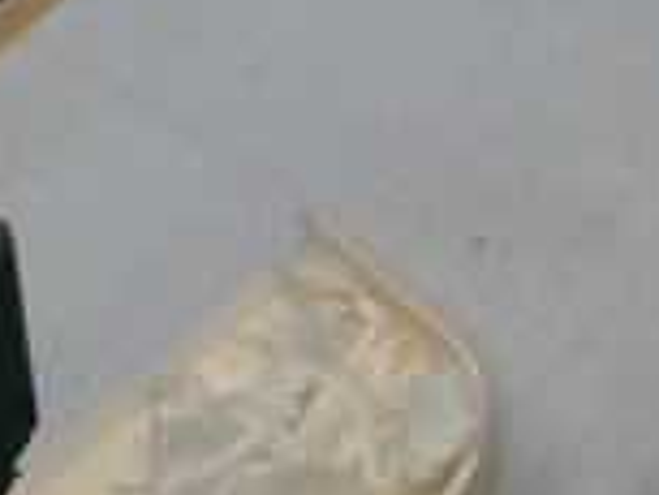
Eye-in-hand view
Let me know the depth of the point at (x=127, y=402). No need to be exact. Don't use digits. Twenty-five centimetres
How far does the camera sit from the point at (x=15, y=342)? No need to be exact. Don't use digits. Ten centimetres
I want the one farther from the camera, the point at (x=127, y=27) or the point at (x=351, y=88). The point at (x=127, y=27)
Estimate depth: the point at (x=605, y=96). No need to be exact. Don't use digits. Twenty-five centimetres
Depth to the point at (x=467, y=161), please. No need to be exact. Don't use digits. Twenty-six centimetres
